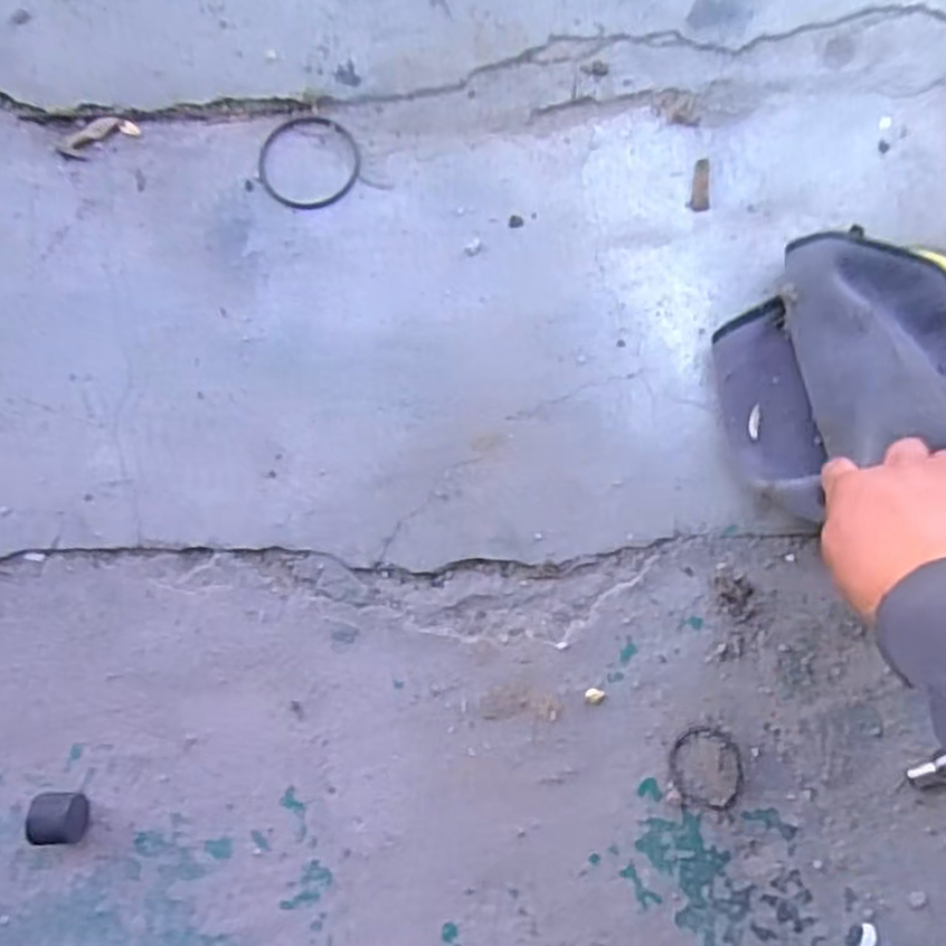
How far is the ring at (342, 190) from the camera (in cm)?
62.7
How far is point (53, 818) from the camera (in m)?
0.557
